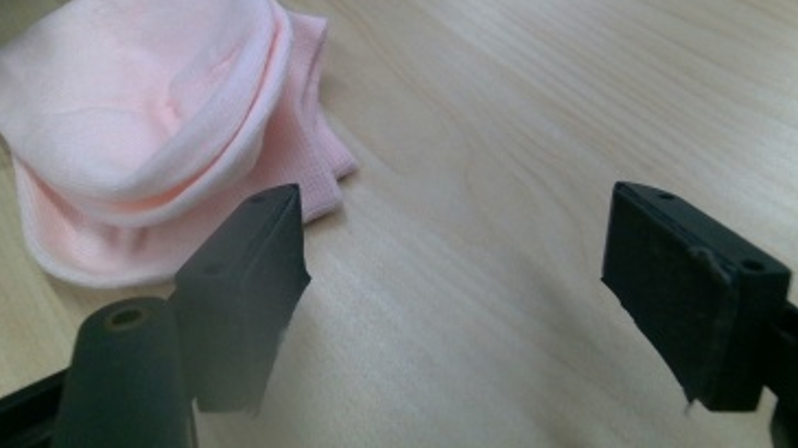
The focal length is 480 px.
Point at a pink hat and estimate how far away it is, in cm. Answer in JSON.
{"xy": [147, 95], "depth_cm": 12.9}
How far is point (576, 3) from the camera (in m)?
0.19
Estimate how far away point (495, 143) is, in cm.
14.7
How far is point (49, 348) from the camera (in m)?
0.11
